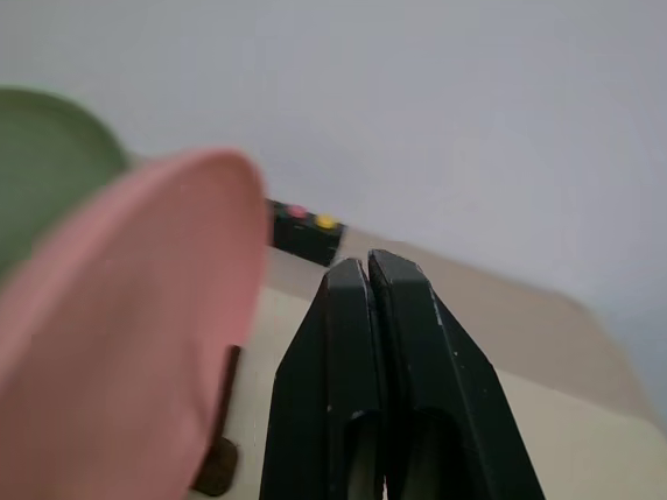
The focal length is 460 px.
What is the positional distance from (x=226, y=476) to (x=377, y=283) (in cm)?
20.8

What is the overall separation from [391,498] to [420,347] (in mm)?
24

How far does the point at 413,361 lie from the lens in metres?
0.07

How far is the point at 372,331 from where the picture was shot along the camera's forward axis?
7.6 cm

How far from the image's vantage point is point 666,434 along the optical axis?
1.324 feet

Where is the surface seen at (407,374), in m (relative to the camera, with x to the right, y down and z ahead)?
(0.010, 0.017, 0.063)

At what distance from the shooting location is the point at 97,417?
0.431 ft

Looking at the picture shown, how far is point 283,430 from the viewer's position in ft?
0.20

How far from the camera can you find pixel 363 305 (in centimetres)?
7.5

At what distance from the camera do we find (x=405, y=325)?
0.07 m

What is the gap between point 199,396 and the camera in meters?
0.21

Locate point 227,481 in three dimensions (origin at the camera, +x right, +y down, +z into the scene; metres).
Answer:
(-0.056, 0.124, 0.244)

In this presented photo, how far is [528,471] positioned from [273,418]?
33mm

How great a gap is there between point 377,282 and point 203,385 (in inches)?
6.34

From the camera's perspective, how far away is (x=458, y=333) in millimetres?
72

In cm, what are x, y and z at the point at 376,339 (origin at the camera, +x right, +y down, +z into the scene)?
(0.7, 1.5, 7.6)

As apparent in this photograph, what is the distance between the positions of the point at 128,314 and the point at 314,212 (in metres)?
0.49

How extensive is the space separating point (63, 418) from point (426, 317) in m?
0.10
